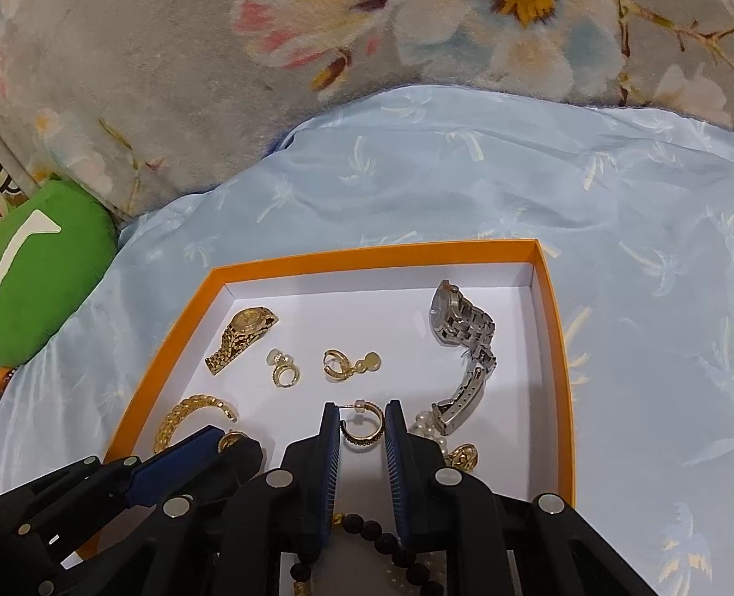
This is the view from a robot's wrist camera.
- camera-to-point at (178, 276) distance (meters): 0.273
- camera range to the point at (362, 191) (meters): 0.250
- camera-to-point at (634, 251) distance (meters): 0.158
